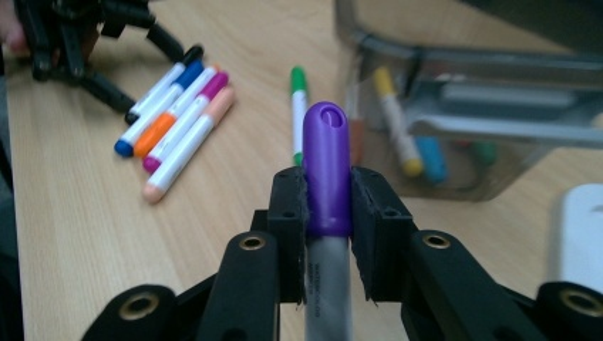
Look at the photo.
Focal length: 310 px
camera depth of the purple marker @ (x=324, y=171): 0.106 meters.
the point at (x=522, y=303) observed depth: 0.061 meters.
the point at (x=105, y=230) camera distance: 0.214 meters.
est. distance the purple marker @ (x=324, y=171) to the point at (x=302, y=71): 0.236 meters.
